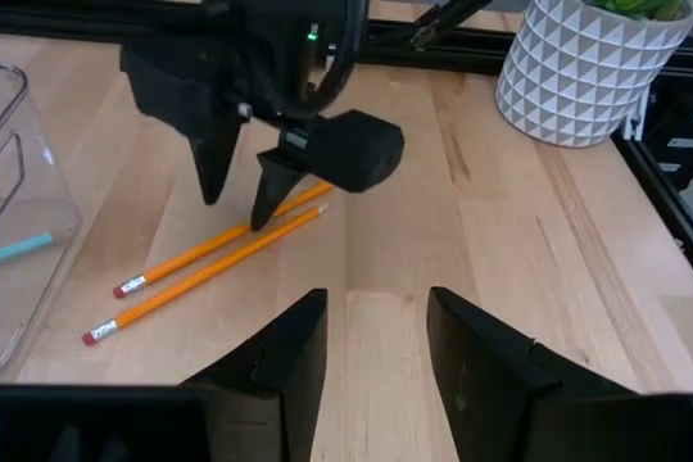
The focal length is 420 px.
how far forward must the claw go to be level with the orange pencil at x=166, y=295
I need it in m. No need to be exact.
About 0.14 m.
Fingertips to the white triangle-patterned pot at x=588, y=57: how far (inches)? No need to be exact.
14 in from the fingertips.
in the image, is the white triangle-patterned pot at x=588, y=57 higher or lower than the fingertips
In the image, the white triangle-patterned pot at x=588, y=57 appears higher than the fingertips.
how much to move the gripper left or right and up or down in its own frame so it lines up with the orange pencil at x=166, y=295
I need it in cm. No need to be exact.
Move the gripper 12 cm left and 7 cm down.
